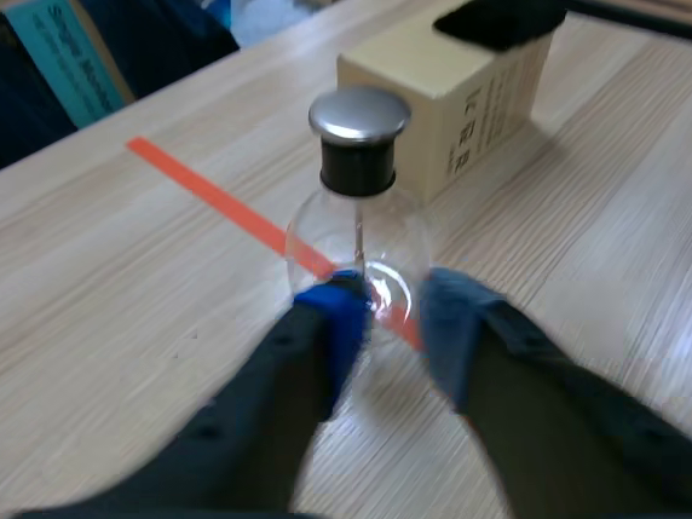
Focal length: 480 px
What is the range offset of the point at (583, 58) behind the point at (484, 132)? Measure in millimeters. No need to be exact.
130
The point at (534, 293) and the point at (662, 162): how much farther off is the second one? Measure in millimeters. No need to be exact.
84
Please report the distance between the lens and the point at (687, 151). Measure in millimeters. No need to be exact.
429
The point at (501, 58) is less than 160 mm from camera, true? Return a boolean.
False
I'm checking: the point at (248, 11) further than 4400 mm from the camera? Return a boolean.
False
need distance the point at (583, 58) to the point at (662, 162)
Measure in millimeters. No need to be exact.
190
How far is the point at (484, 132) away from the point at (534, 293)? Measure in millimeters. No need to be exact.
157
